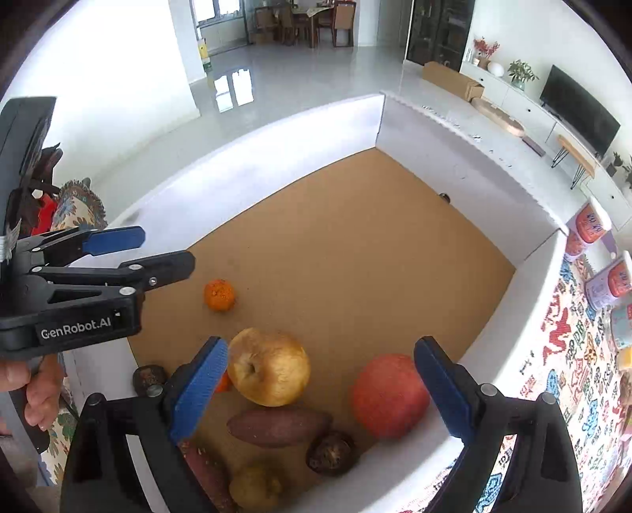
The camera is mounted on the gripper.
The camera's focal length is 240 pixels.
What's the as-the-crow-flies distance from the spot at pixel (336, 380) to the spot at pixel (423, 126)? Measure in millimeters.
305 mm
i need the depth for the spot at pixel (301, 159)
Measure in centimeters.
27.5 cm
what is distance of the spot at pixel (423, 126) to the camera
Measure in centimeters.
24.6 cm
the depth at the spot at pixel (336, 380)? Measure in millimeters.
198 mm
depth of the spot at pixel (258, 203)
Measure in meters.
0.285 m
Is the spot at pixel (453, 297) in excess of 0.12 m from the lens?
Yes
